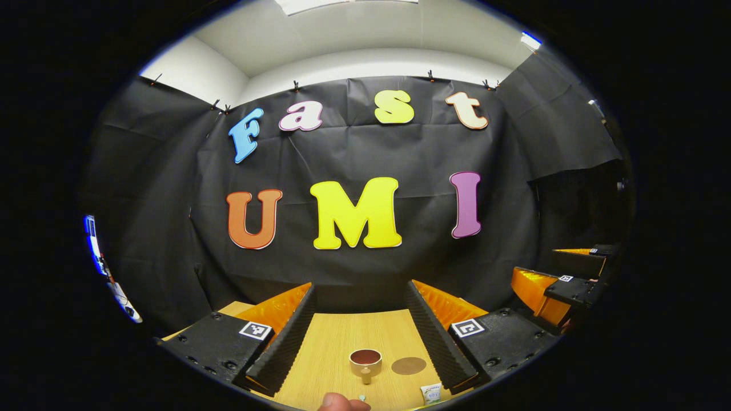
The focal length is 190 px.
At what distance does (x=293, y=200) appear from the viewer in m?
0.65

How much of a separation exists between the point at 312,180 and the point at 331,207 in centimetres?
13.9

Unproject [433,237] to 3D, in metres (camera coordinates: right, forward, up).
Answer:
(0.258, 0.629, -0.118)

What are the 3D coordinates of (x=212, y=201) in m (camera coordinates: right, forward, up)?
(-0.661, 0.598, 0.038)

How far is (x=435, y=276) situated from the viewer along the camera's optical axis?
2.081 ft

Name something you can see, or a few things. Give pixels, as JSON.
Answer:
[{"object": "toothpaste", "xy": [431, 393]}, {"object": "tan cup", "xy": [365, 362]}, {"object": "round brown coaster", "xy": [408, 365]}]

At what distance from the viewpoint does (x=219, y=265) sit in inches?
22.06

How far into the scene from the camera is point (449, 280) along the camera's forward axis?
2.096 feet

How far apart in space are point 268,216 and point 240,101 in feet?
3.03

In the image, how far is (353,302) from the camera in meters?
0.62

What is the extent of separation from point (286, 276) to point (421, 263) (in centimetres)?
51.3

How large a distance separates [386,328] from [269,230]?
0.58 m

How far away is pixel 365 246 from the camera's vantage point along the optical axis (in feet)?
2.08

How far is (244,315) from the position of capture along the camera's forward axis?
0.07 m

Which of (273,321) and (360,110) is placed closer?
(273,321)

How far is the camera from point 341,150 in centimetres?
66.3
